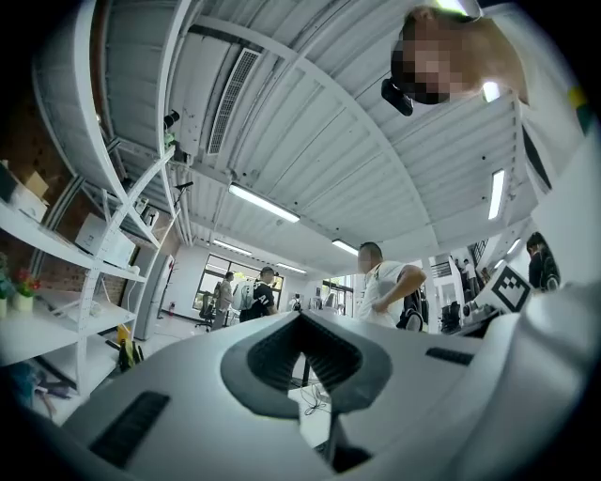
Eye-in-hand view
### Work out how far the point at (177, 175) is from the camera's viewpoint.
The depth of the point at (177, 175) is 171.9 cm.

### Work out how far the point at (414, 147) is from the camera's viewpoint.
The depth of the point at (414, 147) is 132.9 cm.

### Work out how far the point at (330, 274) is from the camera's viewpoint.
The depth of the point at (330, 274) is 528.9 cm.

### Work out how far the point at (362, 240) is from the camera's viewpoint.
The depth of the point at (362, 240) is 357.5 cm.

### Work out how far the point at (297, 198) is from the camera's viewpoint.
The depth of the point at (297, 198) is 253.1 cm.

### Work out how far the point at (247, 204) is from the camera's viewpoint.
The depth of the point at (247, 204) is 279.3 cm.

